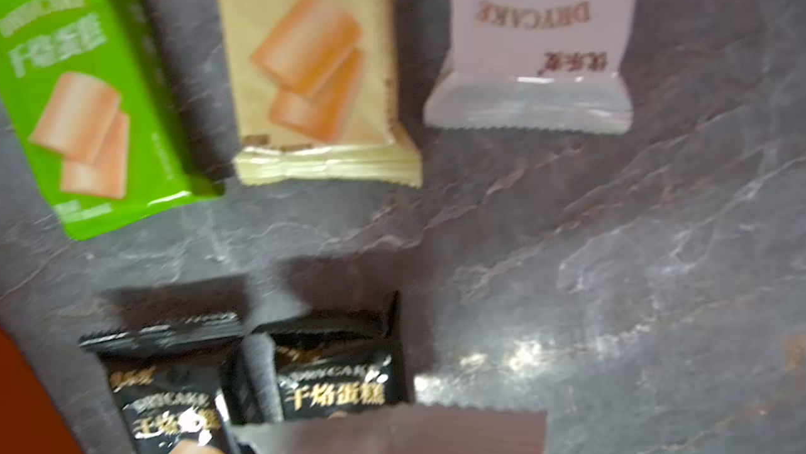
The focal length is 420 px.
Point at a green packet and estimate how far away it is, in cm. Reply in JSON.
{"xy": [47, 0], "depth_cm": 11.0}
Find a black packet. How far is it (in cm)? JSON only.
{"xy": [173, 368], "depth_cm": 14.1}
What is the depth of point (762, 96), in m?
0.117
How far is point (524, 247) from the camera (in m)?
0.135
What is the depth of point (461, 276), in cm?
13.9
